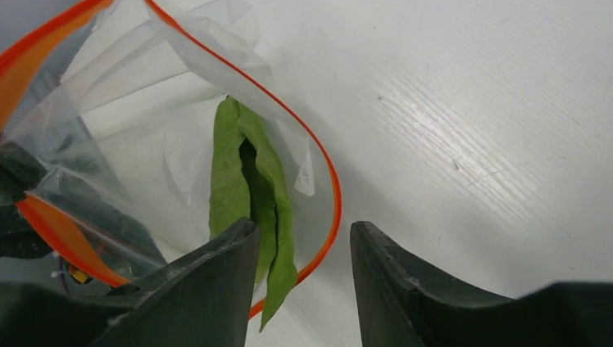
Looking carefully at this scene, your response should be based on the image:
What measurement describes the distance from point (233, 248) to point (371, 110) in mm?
249

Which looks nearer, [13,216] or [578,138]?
[578,138]

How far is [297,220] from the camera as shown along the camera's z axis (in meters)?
0.35

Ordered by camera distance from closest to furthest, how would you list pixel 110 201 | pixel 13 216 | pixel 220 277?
pixel 220 277
pixel 13 216
pixel 110 201

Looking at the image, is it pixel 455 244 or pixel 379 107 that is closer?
pixel 455 244

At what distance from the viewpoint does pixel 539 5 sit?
0.27 meters

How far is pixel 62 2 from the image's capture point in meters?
0.51

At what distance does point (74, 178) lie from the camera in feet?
1.58

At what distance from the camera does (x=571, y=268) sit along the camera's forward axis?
248 millimetres

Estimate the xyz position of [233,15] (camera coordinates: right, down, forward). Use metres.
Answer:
(-0.083, -0.182, 0.407)

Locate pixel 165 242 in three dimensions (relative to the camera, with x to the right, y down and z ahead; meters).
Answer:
(-0.168, 0.082, 0.419)

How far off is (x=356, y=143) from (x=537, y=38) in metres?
0.17

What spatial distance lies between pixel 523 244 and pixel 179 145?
14.40 inches

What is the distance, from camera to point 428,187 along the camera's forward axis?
11.66 inches

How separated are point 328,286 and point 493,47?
0.25m

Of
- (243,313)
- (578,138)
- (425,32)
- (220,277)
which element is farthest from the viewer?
(425,32)

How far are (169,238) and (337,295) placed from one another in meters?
0.22

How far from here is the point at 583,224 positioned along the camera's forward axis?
0.813ft

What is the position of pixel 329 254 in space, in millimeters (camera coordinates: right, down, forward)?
(22, 76, 328)

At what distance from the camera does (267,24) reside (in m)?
0.39

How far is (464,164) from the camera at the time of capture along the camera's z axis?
286mm

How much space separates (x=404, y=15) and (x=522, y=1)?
0.305 ft

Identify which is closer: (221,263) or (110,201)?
(221,263)
